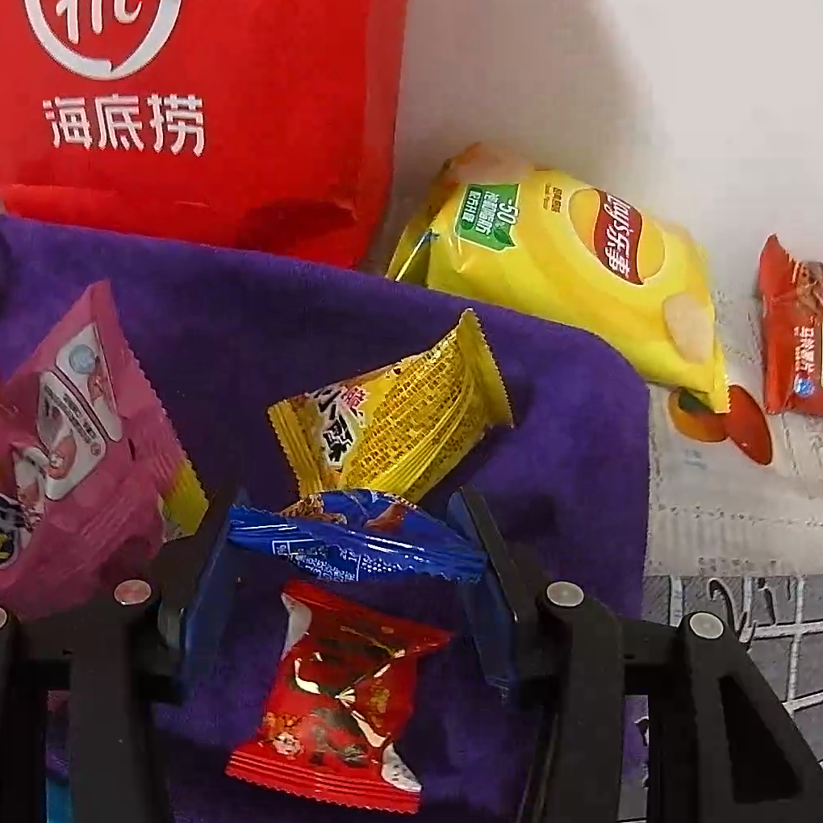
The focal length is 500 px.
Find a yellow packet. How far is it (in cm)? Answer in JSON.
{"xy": [396, 419], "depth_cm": 14.8}
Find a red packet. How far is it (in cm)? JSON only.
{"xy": [339, 695], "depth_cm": 11.8}
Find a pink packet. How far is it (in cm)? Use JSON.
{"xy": [56, 436], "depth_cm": 10.3}
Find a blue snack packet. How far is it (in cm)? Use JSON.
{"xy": [352, 542], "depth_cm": 9.8}
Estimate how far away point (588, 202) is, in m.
0.23
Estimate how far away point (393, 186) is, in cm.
29.2
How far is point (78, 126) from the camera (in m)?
0.19
